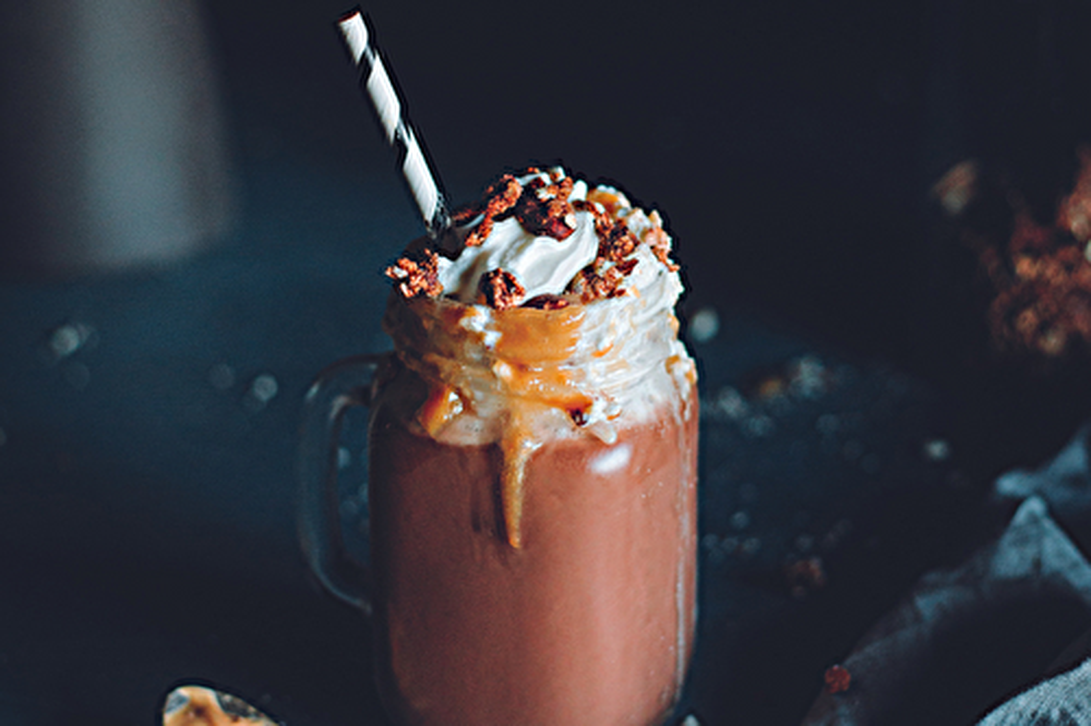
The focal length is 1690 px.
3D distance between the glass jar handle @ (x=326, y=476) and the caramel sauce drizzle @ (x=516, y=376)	8.2 centimetres.
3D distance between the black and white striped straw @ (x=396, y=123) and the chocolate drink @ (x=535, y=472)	8.7 centimetres.
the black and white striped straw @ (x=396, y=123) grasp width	0.6 centimetres.
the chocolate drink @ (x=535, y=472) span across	7.5 centimetres.
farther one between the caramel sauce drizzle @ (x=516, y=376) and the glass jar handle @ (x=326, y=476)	The glass jar handle.
